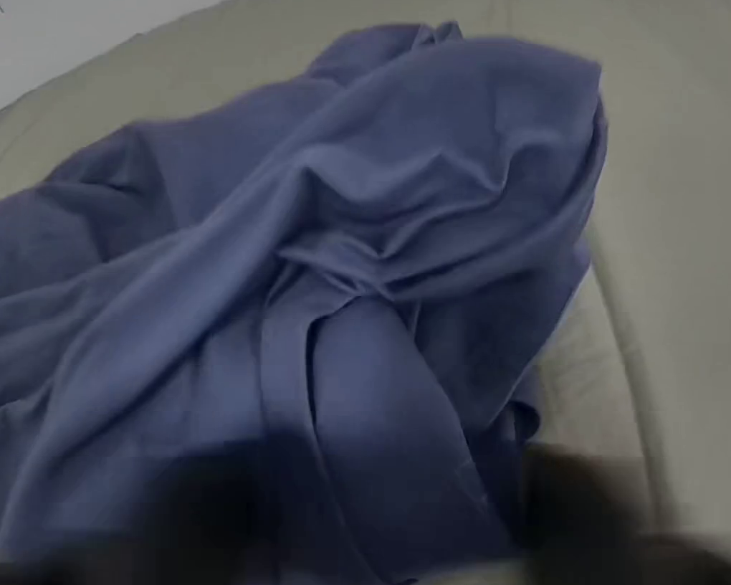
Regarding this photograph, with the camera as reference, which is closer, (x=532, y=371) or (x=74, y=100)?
(x=532, y=371)

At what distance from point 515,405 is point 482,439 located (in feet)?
0.053

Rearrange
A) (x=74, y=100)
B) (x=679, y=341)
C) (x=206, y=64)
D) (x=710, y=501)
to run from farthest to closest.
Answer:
(x=74, y=100) → (x=206, y=64) → (x=679, y=341) → (x=710, y=501)

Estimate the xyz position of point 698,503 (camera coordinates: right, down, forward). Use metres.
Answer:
(0.106, 0.070, 0.090)

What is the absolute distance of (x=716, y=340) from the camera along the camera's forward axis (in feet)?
0.385

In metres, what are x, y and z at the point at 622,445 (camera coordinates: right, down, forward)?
(0.082, 0.051, 0.109)

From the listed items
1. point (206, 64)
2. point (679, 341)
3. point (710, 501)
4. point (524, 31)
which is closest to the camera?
point (710, 501)

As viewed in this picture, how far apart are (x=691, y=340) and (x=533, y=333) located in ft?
0.225

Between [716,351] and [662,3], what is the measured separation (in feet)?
1.454

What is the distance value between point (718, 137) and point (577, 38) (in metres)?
0.153

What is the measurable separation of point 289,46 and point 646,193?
0.342 metres

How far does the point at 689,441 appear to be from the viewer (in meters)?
0.102

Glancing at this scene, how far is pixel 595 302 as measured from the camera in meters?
0.139

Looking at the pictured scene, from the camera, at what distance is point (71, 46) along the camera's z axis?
0.741m

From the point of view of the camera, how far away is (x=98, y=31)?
0.728m

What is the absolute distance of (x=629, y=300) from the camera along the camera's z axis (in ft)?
0.446

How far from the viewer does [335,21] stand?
1.219 ft

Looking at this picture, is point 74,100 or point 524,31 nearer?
point 524,31

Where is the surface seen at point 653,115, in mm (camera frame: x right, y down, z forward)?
(177, -108, 192)

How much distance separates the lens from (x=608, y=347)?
0.128 metres

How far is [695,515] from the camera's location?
89 millimetres

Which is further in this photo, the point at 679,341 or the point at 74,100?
the point at 74,100

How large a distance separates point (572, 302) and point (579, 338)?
0.015m
